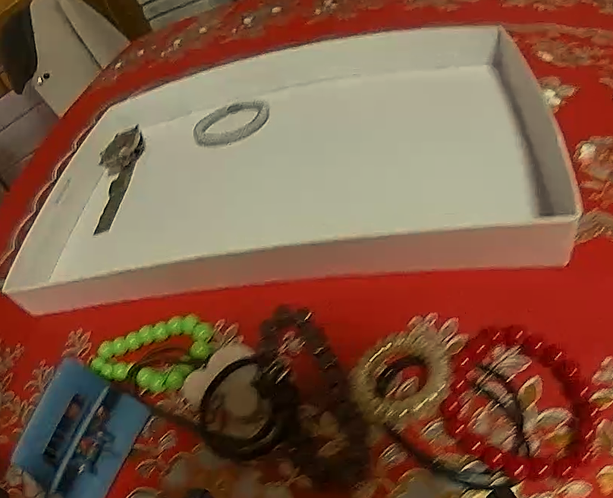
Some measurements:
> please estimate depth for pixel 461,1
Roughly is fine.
~44 centimeters
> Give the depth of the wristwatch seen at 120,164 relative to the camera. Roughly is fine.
~36 centimeters
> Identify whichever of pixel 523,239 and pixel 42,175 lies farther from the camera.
pixel 42,175
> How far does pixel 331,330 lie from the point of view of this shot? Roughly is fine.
~21 centimeters
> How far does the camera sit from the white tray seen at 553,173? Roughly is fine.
~21 centimeters
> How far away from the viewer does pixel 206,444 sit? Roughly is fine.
~19 centimeters
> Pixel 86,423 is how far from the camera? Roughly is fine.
~19 centimeters
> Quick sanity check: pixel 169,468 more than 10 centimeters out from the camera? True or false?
true
